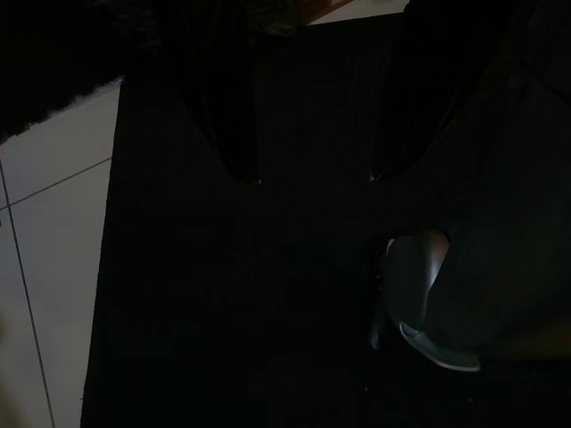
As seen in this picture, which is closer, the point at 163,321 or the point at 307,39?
the point at 163,321

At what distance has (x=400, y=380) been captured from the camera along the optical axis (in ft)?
1.78

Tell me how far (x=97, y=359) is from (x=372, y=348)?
0.47m

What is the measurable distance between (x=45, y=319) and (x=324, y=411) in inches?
20.26

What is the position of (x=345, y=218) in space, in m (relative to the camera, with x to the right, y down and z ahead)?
(0.106, -0.003, 0.638)

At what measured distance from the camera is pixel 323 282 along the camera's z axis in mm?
604

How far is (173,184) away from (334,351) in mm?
433

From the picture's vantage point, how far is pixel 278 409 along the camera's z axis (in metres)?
0.55

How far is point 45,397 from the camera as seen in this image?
23.05 inches

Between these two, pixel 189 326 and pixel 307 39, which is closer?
pixel 189 326

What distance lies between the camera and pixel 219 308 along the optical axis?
0.61 metres

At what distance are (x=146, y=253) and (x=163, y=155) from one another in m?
0.20

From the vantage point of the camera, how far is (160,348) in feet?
1.96

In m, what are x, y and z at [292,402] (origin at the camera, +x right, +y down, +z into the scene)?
(0.008, 0.287, 0.549)

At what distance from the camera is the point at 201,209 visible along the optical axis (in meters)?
0.67

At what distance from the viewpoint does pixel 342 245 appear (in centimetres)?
62.1

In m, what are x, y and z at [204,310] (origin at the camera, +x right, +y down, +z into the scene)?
(-0.143, 0.158, 0.609)

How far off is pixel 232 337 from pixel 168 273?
0.17m

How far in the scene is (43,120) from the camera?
2.537ft

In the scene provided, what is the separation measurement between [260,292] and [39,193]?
51.4 cm
